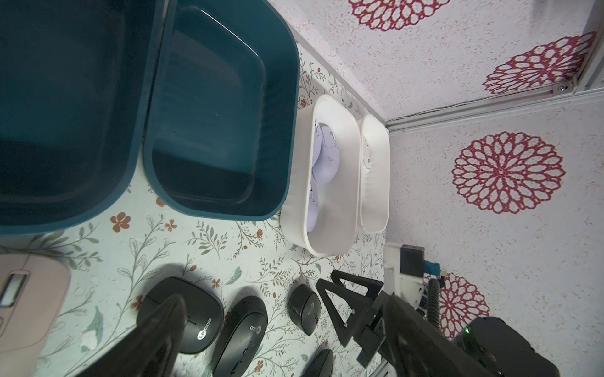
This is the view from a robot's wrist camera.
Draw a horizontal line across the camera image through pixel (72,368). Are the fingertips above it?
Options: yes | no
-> yes
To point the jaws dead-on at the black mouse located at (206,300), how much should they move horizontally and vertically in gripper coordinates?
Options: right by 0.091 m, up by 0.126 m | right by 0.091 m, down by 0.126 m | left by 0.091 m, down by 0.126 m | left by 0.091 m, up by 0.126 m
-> left by 0.091 m, down by 0.126 m
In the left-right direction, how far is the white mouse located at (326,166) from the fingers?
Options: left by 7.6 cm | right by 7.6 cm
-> right by 7.6 cm
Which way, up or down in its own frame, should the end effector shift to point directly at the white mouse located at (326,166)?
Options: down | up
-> down
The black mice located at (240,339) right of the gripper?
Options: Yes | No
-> No
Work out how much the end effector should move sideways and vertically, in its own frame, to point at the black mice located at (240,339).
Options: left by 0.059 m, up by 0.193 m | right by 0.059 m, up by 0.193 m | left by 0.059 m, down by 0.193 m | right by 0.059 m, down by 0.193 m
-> left by 0.059 m, down by 0.193 m
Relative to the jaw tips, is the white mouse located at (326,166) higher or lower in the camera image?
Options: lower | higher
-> higher
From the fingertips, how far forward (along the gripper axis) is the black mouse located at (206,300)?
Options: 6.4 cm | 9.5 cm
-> 9.5 cm
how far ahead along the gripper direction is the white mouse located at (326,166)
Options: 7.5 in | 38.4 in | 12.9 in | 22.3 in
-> 12.9 in
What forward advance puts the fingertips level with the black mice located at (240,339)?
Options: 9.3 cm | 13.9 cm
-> 9.3 cm
